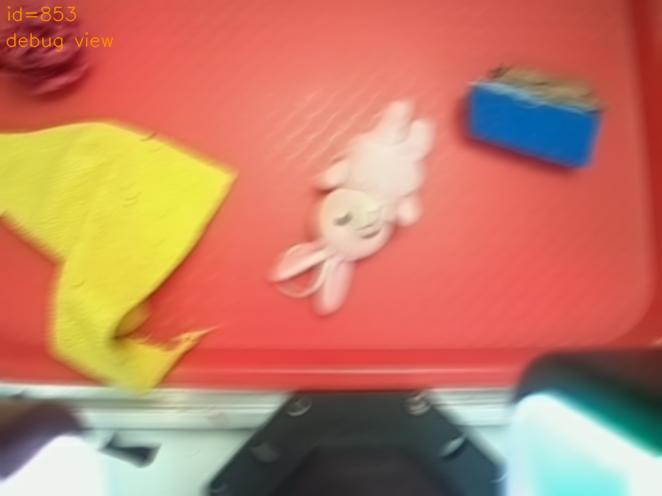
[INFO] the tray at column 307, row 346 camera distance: 281 millimetres
